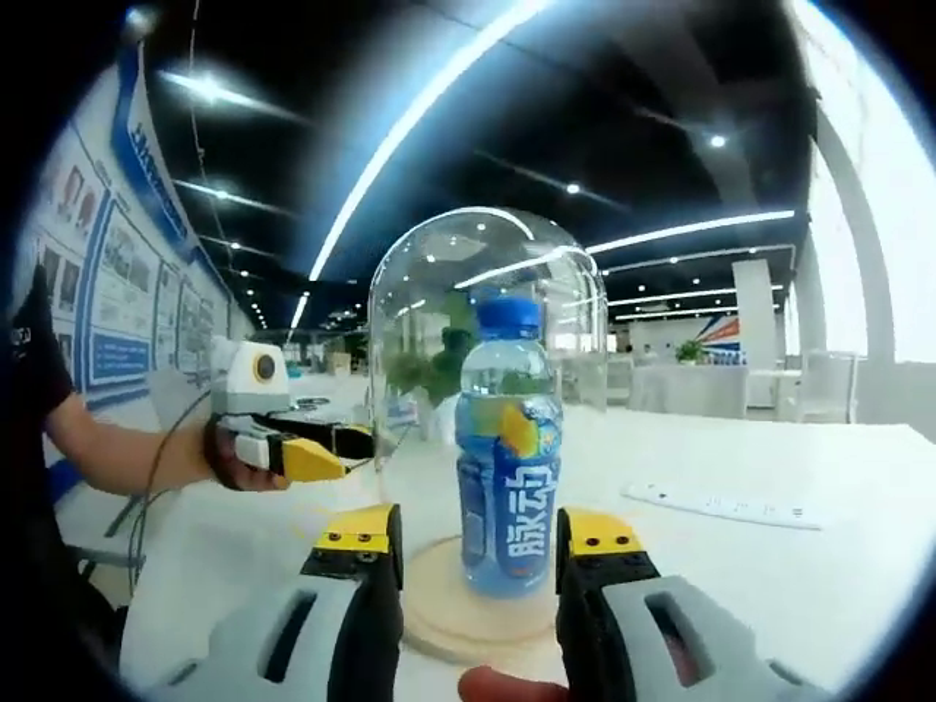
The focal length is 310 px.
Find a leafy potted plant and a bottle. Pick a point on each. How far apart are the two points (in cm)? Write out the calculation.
Leafy potted plant: at (691, 351), depth ≈ 299.8 cm
Bottle: at (508, 410), depth ≈ 17.2 cm
Difference across the image ≈ 242.6 cm
Depth difference = 299.8 − 17.2 = 282.6 cm
Straight-line distance = √(difference across the image² + depth difference²) = √(242.6² + 282.6²) = 372.4 cm
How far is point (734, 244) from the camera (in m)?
3.07
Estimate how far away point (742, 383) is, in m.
0.71
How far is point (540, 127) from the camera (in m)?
2.05
